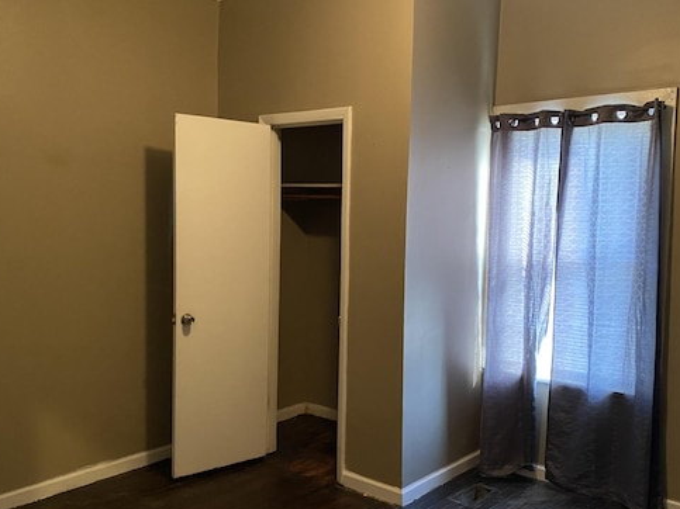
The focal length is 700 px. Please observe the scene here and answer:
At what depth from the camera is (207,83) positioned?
4.29 metres

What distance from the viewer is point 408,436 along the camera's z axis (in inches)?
140

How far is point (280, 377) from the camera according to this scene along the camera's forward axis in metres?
4.87

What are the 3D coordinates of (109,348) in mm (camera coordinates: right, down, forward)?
(-1252, 509, 3843)

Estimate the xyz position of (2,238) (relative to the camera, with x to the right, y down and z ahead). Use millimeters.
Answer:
(-1597, -76, 3378)

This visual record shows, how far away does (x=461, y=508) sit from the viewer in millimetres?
3486

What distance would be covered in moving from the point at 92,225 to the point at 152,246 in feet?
1.26

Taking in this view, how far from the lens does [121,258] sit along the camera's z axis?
3.88m

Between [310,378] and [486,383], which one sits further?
[310,378]

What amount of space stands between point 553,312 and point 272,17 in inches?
89.2

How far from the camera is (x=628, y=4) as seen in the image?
3466 mm

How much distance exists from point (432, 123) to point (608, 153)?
0.88 m

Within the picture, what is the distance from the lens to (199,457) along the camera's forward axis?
3.82 metres

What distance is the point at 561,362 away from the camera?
144 inches

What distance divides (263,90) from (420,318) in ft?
5.28

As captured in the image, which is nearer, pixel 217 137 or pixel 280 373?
pixel 217 137

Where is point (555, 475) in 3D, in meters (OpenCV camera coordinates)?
(1.16, 1.19, 3.71)

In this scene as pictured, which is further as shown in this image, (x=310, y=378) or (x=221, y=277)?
(x=310, y=378)

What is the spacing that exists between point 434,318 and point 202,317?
125 cm

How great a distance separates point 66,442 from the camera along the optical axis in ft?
12.1

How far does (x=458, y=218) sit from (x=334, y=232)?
4.35 ft
